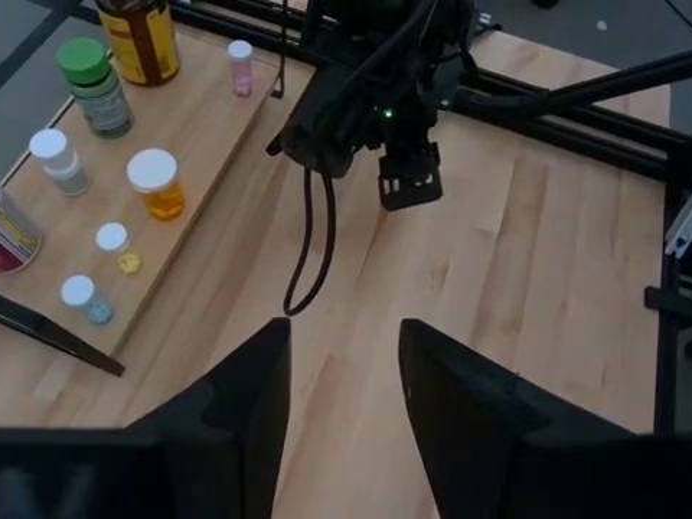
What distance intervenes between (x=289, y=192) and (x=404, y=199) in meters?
0.177

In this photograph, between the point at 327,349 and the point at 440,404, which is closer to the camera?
the point at 440,404

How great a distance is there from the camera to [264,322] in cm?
48.5

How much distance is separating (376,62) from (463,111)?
34.4 centimetres

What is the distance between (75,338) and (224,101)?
33.4cm

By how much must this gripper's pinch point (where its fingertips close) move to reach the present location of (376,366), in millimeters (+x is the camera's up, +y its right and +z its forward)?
(-90, 29, 373)

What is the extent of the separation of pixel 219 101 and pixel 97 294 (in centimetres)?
28.2

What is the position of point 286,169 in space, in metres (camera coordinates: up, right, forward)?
(0.111, -0.074, 0.572)

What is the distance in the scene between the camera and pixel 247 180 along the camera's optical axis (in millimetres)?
556

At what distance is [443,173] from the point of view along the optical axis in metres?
0.603

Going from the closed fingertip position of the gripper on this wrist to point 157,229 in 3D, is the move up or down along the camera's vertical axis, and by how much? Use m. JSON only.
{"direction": "up", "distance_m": 0.051}

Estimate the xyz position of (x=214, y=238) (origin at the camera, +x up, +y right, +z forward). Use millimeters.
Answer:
(24, -149, 518)

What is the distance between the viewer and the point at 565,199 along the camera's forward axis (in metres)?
0.611

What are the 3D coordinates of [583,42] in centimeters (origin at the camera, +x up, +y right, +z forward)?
(95.9, 104.2, 214.2)

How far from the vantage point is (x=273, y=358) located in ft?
0.272

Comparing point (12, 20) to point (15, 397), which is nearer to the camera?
point (15, 397)

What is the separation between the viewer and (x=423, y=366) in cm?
9.2

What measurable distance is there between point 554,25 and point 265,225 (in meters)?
2.191

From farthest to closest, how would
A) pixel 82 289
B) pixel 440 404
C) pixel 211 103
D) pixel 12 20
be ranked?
pixel 12 20, pixel 211 103, pixel 82 289, pixel 440 404

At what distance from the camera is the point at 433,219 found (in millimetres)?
570

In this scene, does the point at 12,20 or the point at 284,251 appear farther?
the point at 12,20

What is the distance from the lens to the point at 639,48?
2168 mm

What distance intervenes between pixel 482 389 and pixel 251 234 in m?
0.475

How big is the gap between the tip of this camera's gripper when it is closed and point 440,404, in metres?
0.030

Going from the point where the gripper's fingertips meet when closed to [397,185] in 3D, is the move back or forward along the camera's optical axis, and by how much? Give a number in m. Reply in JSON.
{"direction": "forward", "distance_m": 0.327}

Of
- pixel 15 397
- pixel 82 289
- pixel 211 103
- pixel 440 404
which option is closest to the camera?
pixel 440 404

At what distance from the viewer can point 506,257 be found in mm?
562
